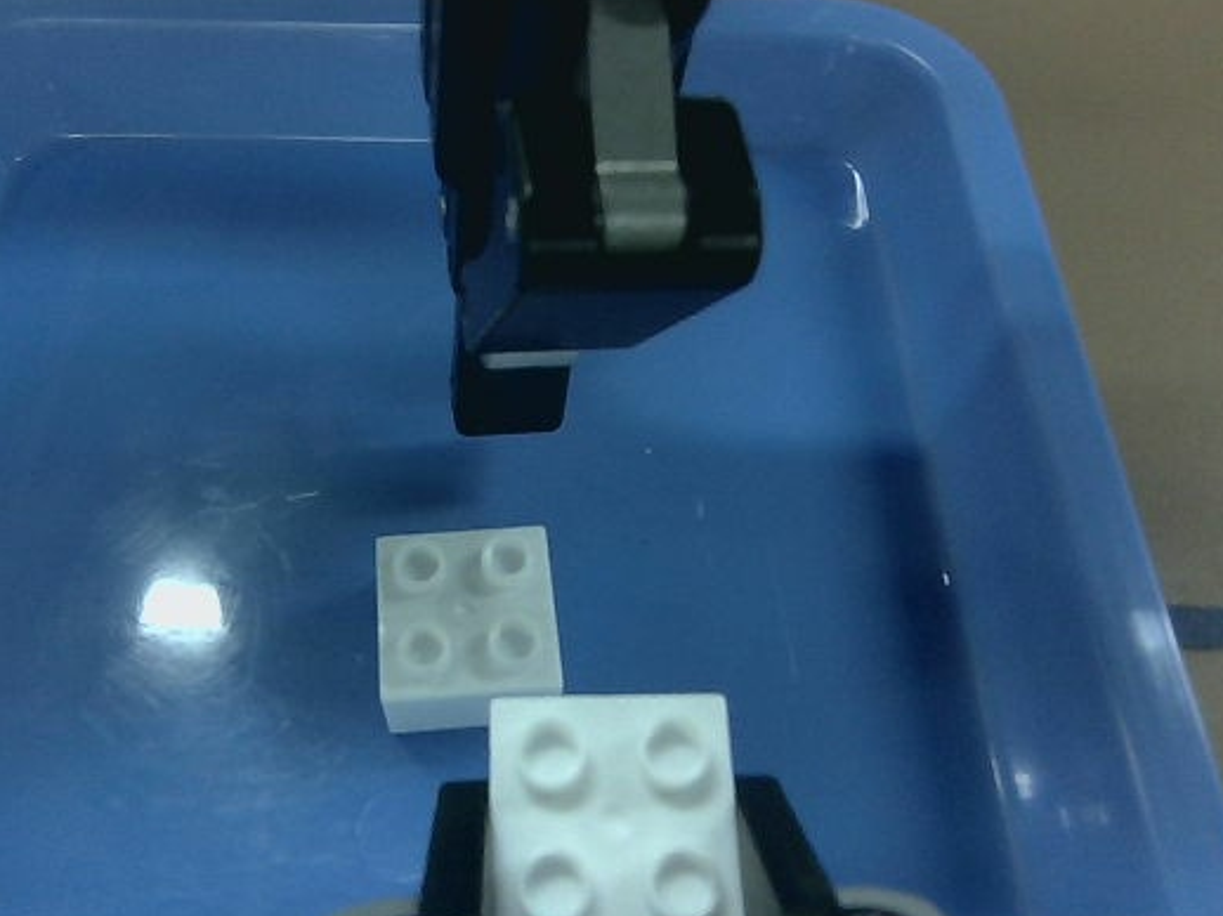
* **the white block near (466, 596) est. width (mm):** 31
